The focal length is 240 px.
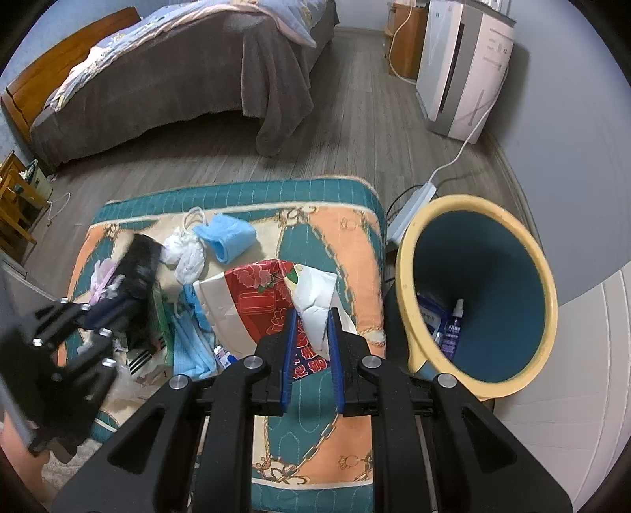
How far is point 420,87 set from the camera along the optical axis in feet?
2.704

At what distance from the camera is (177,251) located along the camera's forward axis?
0.280 meters

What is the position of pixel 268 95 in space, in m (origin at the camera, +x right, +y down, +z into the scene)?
(-0.123, -0.455, 0.561)

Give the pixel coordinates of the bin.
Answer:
[548, 315]

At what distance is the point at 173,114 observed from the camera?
0.634 m

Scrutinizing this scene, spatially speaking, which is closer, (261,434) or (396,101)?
(261,434)

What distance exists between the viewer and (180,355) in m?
0.206

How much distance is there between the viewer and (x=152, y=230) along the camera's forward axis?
12.20 inches

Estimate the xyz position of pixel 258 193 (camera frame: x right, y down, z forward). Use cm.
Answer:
(-7.3, -8.7, 31.3)

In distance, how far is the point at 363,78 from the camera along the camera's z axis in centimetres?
103.2

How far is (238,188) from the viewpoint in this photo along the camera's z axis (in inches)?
12.65

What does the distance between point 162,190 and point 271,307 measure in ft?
2.557

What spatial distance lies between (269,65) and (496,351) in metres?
0.793

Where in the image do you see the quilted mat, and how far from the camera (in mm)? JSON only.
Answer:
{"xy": [327, 441], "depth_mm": 182}

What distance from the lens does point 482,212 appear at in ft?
0.910

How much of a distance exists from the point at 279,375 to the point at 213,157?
2.722ft

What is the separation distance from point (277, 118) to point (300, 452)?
0.760 m

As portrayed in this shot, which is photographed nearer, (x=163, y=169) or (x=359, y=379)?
(x=359, y=379)

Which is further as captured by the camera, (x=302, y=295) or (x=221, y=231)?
(x=221, y=231)

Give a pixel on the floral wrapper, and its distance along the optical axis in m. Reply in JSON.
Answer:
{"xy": [272, 299], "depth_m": 0.121}
